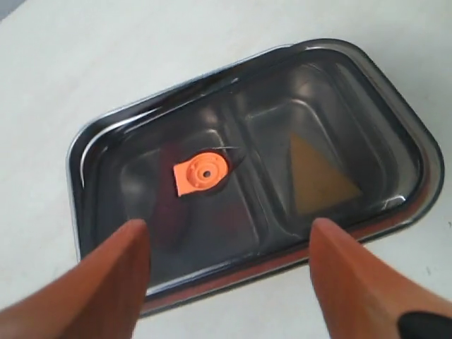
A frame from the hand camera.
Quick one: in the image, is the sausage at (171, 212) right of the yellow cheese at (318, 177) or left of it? Left.
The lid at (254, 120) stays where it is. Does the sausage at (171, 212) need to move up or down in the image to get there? Up.
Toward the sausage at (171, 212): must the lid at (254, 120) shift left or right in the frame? Left.
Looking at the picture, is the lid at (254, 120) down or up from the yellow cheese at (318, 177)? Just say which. Up.
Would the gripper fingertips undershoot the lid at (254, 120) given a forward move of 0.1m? Yes.
